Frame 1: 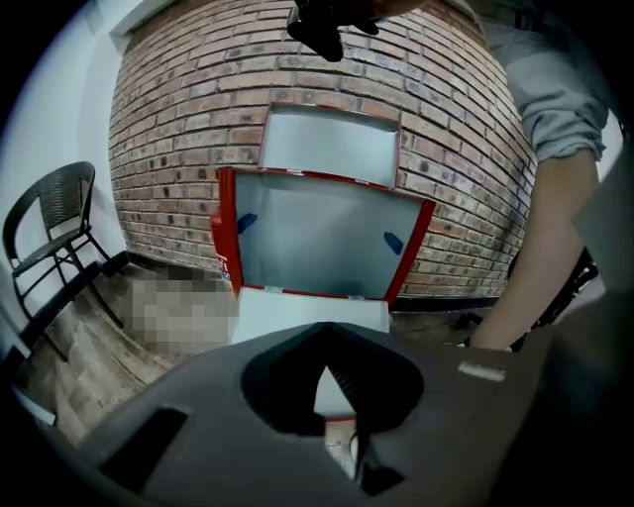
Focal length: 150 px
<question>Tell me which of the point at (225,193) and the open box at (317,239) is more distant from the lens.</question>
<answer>open box at (317,239)</answer>
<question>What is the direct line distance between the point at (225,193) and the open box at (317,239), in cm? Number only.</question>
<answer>27.0</answer>
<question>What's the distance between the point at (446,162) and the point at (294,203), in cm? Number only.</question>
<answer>50.4</answer>
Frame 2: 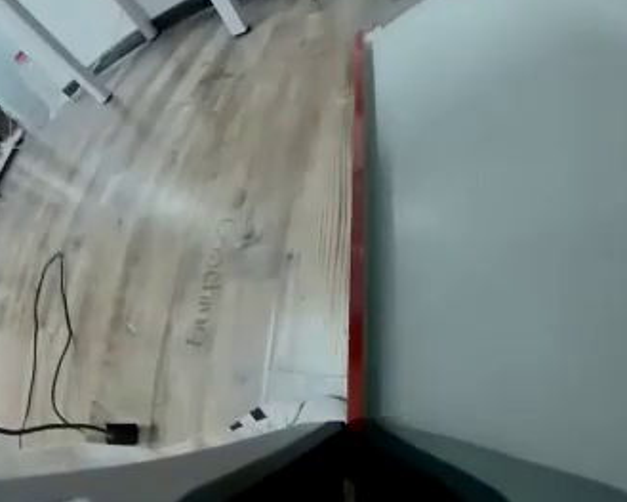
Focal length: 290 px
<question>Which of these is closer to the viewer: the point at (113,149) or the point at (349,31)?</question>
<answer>point at (349,31)</answer>
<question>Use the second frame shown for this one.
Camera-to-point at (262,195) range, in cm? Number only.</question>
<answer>46.4</answer>
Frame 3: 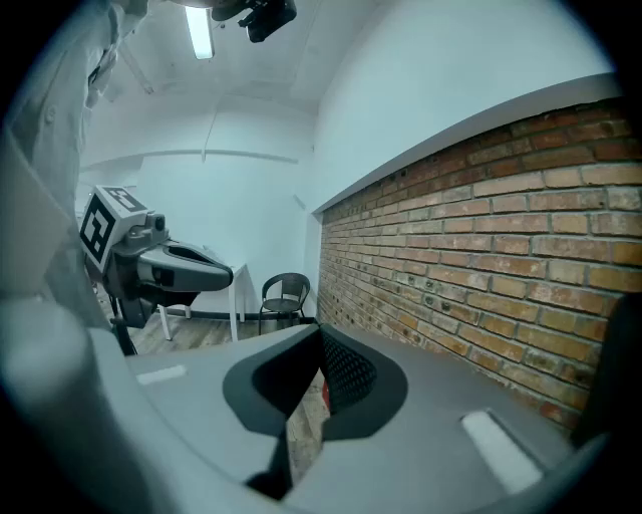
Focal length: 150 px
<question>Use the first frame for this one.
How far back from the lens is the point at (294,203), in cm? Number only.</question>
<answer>37.5</answer>
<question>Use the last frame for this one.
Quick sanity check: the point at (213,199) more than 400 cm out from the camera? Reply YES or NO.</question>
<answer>NO</answer>
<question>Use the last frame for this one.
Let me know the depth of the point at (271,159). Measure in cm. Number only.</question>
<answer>172.1</answer>
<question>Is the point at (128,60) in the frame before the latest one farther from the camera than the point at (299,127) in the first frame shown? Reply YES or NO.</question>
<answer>YES</answer>
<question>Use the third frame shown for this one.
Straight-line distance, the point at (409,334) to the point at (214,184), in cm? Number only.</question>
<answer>229.8</answer>
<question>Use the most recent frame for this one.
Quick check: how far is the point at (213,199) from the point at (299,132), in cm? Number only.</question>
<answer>145.4</answer>
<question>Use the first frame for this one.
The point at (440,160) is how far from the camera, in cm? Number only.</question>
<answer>35.6</answer>
